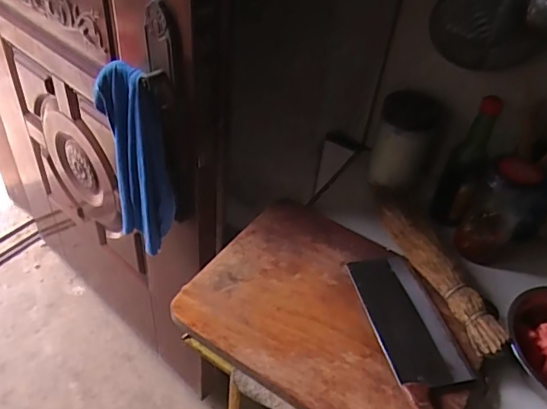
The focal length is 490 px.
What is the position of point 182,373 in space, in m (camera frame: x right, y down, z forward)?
(-0.288, 0.536, 1.556)

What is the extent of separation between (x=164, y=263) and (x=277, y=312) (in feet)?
2.314

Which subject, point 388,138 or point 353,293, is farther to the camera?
point 388,138

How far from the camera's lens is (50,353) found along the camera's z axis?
1.557 meters

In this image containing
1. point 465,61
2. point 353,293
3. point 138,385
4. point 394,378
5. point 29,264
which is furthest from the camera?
point 29,264

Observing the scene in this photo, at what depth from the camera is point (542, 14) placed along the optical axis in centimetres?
67.8

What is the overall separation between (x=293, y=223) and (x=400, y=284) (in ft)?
0.656

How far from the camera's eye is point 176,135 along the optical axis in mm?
843

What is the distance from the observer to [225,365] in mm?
661

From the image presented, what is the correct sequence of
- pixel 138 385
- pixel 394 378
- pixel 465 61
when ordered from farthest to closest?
pixel 138 385 > pixel 465 61 > pixel 394 378

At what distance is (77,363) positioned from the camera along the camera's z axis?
1.530 m

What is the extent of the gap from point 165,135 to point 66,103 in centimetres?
46.1

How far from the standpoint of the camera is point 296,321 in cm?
69.6

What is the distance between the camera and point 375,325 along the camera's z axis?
70.8 cm

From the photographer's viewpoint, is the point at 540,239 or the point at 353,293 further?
the point at 540,239

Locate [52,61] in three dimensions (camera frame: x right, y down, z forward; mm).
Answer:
(-484, -315, 1080)

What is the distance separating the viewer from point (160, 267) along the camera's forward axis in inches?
53.21

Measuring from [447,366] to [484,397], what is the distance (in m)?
0.060

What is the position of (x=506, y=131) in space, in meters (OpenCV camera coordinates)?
(0.382, -0.119, 0.807)

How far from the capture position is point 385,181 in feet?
3.133

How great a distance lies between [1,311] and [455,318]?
156.5 centimetres

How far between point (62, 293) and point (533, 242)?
1.507 metres
